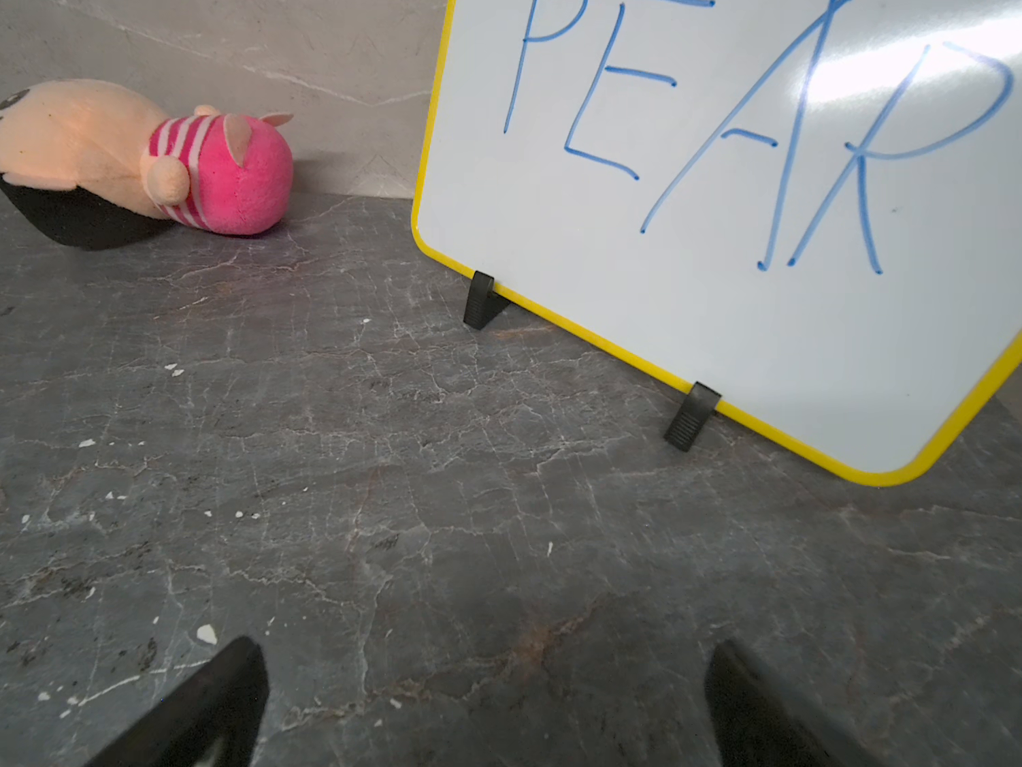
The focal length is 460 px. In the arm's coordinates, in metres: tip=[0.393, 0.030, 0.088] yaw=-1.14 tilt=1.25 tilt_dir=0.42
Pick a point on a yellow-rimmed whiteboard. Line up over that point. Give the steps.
Yellow-rimmed whiteboard: at (713, 306)
Where the gripper would land: (487, 742)
Error right in the picture ≈ 0.099 m
Error up in the picture ≈ 0.147 m
Picture right, in the arm's axes = (cos(yaw), sin(yaw)) = (cos(-1.14), sin(-1.14)) = (0.418, -0.909)
Picture up, in the arm's axes = (-sin(yaw), cos(yaw)) = (0.909, 0.418)
Move = error right × picture right + error up × picture up = 0.099 × (0.418, -0.909) + 0.147 × (0.909, 0.418) = (0.175, -0.029) m
Goal = tip + move = (0.393, 0.030) + (0.175, -0.029) = (0.568, 0.001) m
Distance to move = √(0.175² + (-0.029)²) = 0.177 m
Lined up already (within 0.02 m)? 0.177 ≥ 0.02, so no
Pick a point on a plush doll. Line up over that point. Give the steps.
Plush doll: at (148, 165)
Where the gripper would land: (487, 742)
Error right in the picture ≈ -0.230 m
Error up in the picture ≈ 0.276 m
Picture right, in the arm's axes = (cos(yaw), sin(yaw)) = (cos(-1.14), sin(-1.14)) = (0.418, -0.909)
Picture up, in the arm's axes = (-sin(yaw), cos(yaw)) = (0.909, 0.418)
Move = error right × picture right + error up × picture up = -0.230 × (0.418, -0.909) + 0.276 × (0.909, 0.418) = (0.155, 0.324) m
Goal = tip + move = (0.393, 0.030) + (0.155, 0.324) = (0.548, 0.354) m
Distance to move = √(0.155² + 0.324²) = 0.359 m
Lined up already (within 0.02 m)? 0.359 ≥ 0.02, so no
